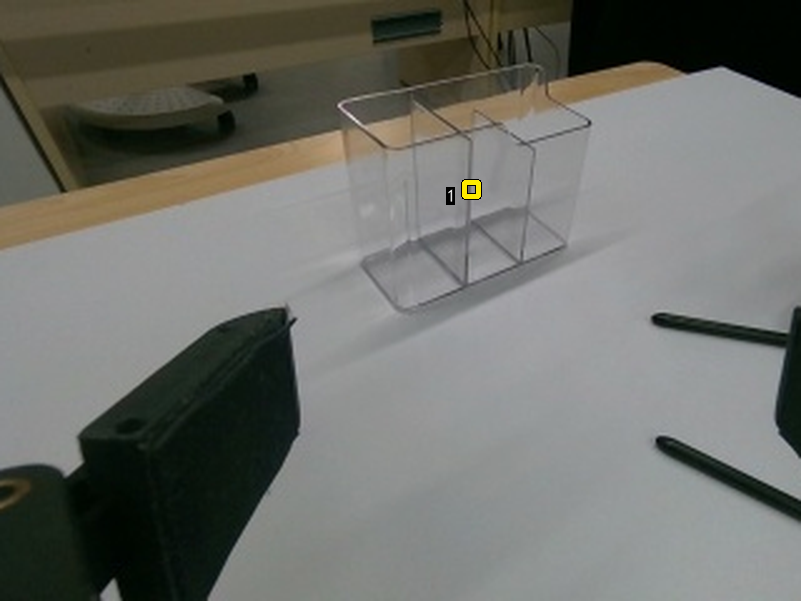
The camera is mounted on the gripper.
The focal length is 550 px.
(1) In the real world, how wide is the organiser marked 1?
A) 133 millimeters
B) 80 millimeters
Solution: A
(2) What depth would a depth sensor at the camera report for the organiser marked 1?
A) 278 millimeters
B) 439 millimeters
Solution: A
